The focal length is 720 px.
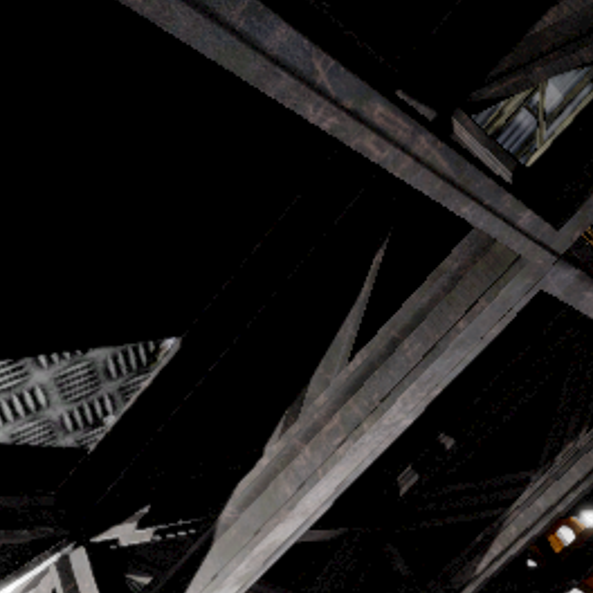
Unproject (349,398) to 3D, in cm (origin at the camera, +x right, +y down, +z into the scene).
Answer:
(17, 30, 210)

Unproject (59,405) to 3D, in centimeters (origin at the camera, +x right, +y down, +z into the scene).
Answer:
(-76, 37, 263)

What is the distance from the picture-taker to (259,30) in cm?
103

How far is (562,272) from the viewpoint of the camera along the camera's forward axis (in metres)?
1.86

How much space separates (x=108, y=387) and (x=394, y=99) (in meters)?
1.65

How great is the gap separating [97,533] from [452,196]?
6.36 feet

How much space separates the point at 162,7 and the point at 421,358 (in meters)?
1.24

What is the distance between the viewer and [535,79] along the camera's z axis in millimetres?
1922

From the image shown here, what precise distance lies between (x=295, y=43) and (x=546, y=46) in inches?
44.8

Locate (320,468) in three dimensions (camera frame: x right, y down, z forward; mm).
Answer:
(84, 489, 2068)

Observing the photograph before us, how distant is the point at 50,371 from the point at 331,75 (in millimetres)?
1698

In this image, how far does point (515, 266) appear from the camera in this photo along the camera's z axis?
5.82ft

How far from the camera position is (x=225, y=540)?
232cm

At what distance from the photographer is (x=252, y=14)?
3.33ft

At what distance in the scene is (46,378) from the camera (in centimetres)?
251

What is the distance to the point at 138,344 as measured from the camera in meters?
2.58

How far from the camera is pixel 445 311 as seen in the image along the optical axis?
1.94 m
